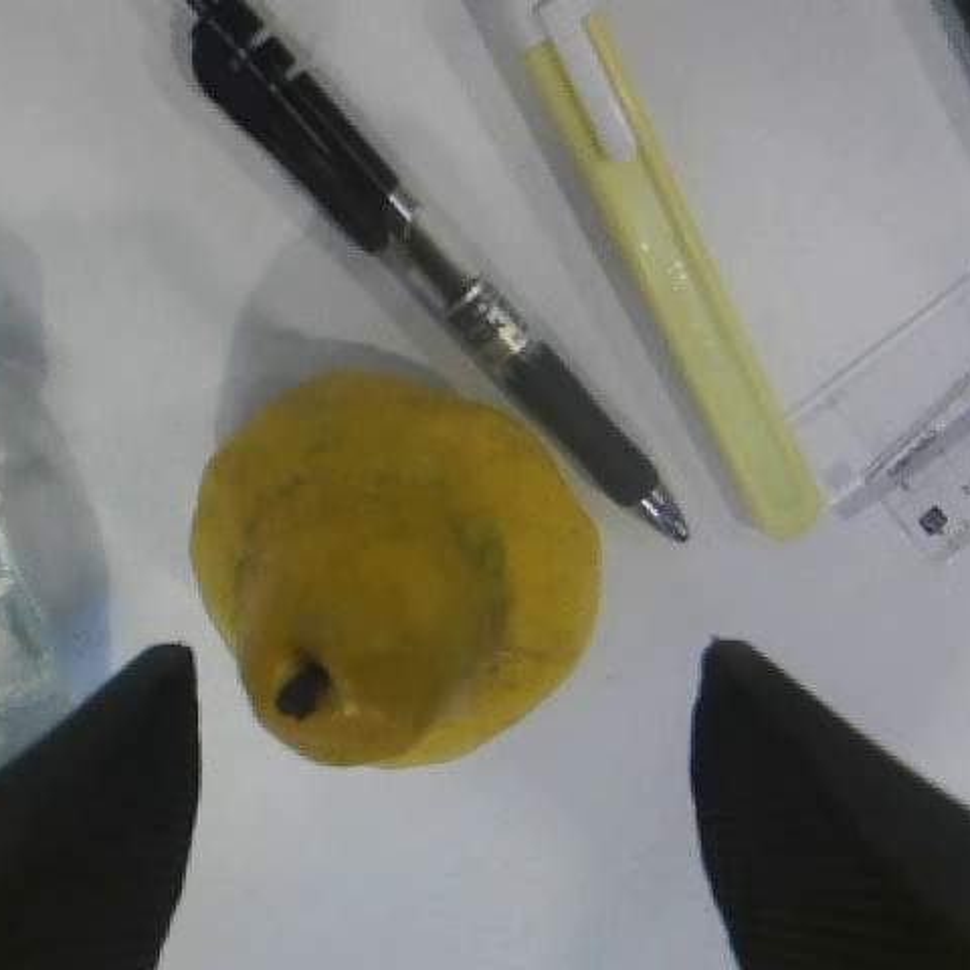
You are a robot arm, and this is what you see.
**Question:** how far left-right is the yellow knife relative to the hand
**Answer:** right by 4.4 centimetres

**Question:** how far left-right is the yellow pear relative to the hand
**Answer:** left by 0.8 centimetres

**Question:** Need depth of the yellow pear from the camera.
**Answer:** about 13.8 centimetres

**Question:** From where this photo was taken, how far away is the yellow knife?
**Answer:** about 19.2 centimetres

**Question:** I'm the arm. In my wrist camera, how far is the yellow knife above or below where I'm pointing?
**Answer:** up by 3.4 centimetres

